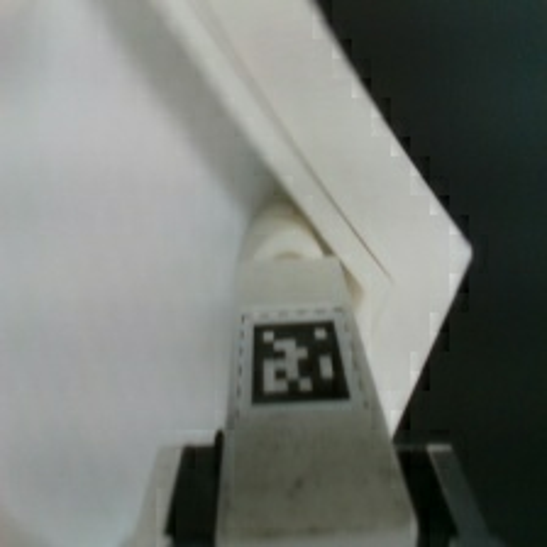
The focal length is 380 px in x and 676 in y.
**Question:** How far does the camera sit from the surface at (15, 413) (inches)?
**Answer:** I'd estimate 5.9 in.

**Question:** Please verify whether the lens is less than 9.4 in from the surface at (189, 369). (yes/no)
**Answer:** yes

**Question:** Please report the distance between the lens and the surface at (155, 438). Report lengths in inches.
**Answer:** Somewhere near 6.2 in.

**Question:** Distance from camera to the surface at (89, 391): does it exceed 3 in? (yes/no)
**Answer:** yes

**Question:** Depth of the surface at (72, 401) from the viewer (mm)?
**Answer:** 152 mm or so.

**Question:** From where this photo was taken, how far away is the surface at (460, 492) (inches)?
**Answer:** Around 3.0 in.

